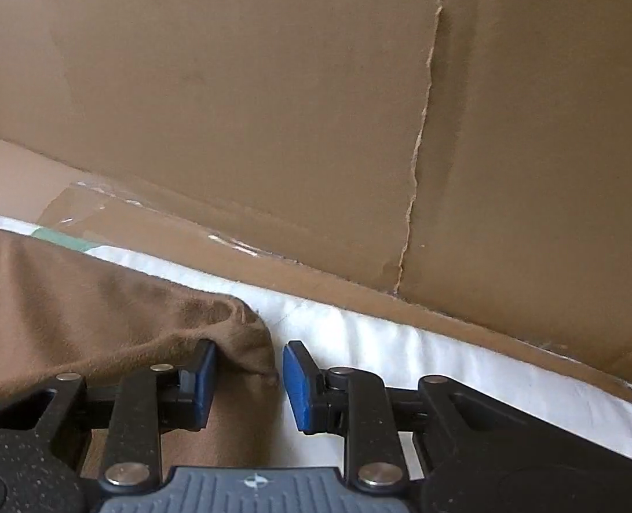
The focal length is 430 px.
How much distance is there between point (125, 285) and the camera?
176 mm

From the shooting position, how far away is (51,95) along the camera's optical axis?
0.713 feet

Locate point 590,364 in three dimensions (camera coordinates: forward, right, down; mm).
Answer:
(163, 126, 49)

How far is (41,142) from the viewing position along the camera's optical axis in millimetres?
264

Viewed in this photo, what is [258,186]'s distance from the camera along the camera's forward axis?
0.187 meters

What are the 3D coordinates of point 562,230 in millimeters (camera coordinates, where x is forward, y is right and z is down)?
(121, 78, -8)

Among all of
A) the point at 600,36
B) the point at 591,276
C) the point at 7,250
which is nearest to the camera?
the point at 600,36

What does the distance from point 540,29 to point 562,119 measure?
25 millimetres

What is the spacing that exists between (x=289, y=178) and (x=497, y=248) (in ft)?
0.283

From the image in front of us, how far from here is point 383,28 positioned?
0.354 ft

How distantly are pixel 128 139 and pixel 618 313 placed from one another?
24.4 centimetres

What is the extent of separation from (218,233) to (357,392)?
15.5cm

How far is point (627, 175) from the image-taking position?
93mm

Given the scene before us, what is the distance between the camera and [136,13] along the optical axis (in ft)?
0.481

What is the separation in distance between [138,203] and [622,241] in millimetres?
240

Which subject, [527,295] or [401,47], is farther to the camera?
[527,295]

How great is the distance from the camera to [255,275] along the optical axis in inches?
7.98

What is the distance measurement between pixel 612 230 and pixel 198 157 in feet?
0.565

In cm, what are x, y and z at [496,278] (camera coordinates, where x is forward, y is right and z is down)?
(15.4, 6.9, 0.9)

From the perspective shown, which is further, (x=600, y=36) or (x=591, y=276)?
(x=591, y=276)

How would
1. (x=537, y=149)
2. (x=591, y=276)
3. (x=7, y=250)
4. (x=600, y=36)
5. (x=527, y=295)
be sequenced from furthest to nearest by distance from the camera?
1. (x=7, y=250)
2. (x=527, y=295)
3. (x=591, y=276)
4. (x=537, y=149)
5. (x=600, y=36)

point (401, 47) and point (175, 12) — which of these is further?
point (175, 12)

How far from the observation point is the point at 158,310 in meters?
0.170
